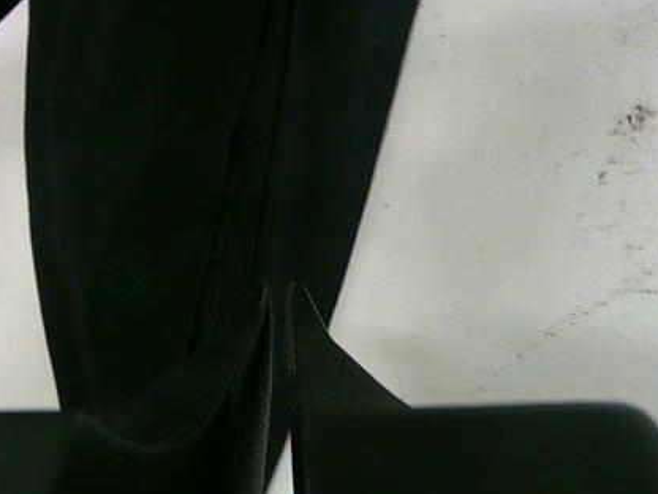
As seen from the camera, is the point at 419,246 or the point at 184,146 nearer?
the point at 419,246

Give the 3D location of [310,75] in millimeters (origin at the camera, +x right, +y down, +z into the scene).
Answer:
(-7, -67, 242)

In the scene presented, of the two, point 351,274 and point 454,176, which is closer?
point 454,176

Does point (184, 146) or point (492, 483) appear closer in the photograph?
point (492, 483)

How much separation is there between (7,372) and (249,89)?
0.260m

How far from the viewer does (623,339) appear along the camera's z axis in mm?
178

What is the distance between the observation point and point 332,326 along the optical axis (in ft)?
0.781

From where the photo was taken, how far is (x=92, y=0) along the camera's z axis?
32.4 centimetres

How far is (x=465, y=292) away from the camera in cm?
20.7

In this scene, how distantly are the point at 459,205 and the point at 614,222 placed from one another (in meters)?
0.048

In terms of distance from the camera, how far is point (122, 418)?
7.5 cm

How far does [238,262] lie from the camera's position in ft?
0.863

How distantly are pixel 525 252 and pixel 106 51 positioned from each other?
23.5cm

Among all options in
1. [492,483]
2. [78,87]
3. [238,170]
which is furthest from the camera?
[78,87]

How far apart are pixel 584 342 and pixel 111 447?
0.169 meters

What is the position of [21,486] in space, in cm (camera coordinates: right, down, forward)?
(-1.6, 1.2, 3.1)

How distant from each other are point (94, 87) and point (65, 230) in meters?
0.076

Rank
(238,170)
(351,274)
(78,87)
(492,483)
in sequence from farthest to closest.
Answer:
(78,87) → (238,170) → (351,274) → (492,483)

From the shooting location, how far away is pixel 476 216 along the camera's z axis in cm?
20.6

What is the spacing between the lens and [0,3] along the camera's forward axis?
0.154m

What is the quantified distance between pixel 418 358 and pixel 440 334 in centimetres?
1.2

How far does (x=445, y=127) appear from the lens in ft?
0.701

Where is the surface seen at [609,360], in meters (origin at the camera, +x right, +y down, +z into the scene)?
(0.079, 0.032, 0.181)
